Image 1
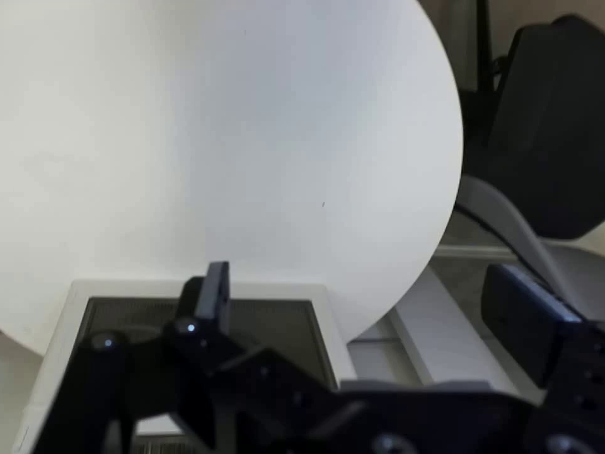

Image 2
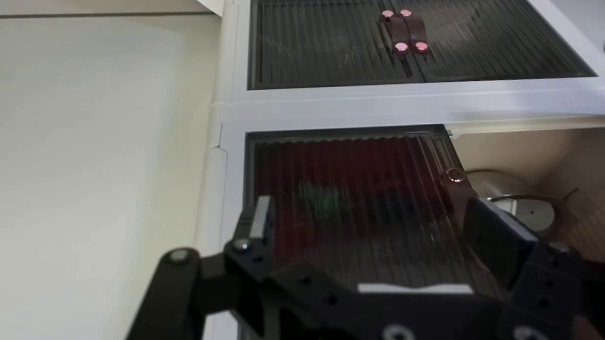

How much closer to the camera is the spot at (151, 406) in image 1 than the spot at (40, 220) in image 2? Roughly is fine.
18 inches

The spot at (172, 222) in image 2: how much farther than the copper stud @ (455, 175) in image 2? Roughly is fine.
around 10 inches

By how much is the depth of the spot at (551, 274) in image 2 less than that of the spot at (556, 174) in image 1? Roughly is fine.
56 inches

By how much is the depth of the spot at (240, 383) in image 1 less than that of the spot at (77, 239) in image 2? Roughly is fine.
18 inches

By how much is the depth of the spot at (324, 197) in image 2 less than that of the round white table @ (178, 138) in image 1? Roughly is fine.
16 inches

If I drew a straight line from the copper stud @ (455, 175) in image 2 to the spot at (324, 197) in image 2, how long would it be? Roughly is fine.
around 5 inches

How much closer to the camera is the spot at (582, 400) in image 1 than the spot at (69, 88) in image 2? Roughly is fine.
28 inches

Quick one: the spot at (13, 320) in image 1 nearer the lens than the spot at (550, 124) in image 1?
yes

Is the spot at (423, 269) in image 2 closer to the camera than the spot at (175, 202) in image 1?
yes

